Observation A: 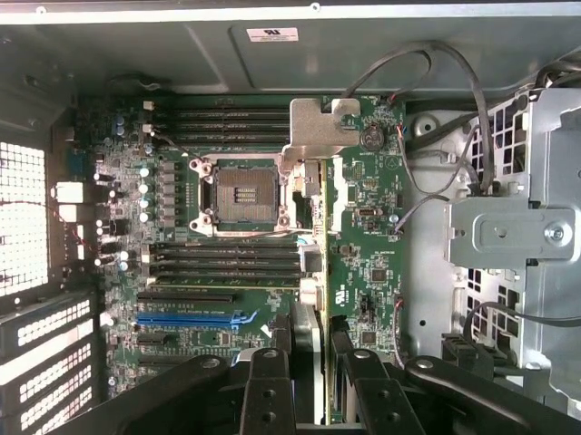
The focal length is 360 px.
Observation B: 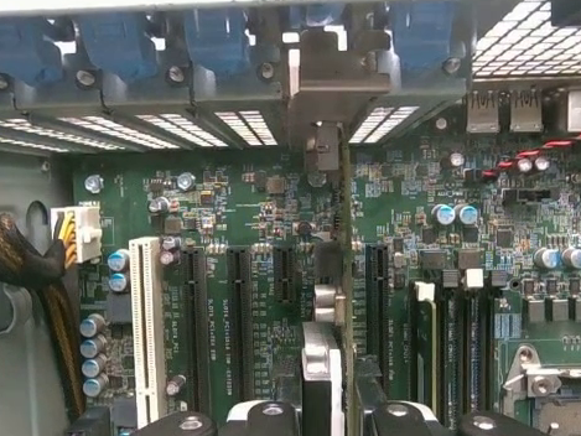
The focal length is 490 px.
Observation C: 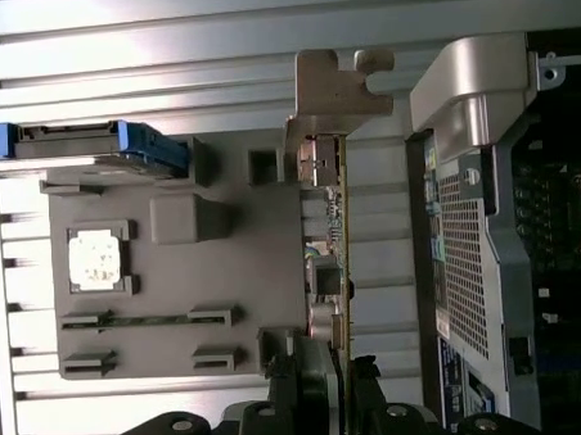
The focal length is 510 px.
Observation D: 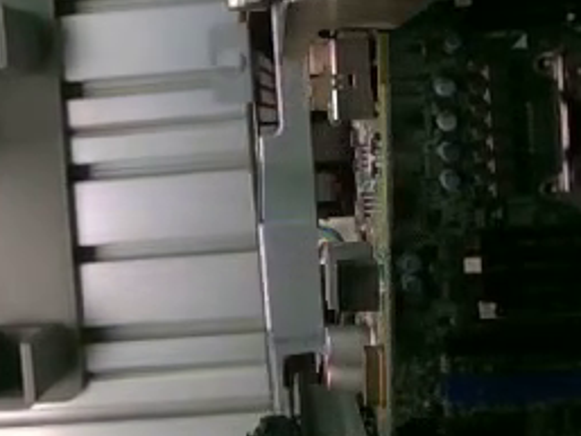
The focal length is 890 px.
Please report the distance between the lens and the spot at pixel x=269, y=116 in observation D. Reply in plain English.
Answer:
It's 27.2 centimeters away.
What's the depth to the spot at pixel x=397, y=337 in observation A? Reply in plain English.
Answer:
That's 32.8 centimeters.
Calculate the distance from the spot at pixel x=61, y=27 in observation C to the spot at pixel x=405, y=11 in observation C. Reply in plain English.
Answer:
Somewhere around 30.3 centimeters.
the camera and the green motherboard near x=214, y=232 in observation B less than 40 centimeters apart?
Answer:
Yes
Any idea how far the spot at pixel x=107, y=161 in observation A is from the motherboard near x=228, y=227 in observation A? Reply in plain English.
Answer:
About 13.0 centimeters, straight-line.
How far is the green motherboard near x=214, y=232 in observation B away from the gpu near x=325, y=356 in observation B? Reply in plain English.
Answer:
Best guess: 9.7 centimeters.
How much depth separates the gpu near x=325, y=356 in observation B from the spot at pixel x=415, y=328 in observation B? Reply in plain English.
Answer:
My estimate is 7.0 centimeters.
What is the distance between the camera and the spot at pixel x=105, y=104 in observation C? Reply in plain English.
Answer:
Estimated at 44.7 centimeters.
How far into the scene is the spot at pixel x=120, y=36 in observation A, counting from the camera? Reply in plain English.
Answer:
That's 22.1 centimeters.
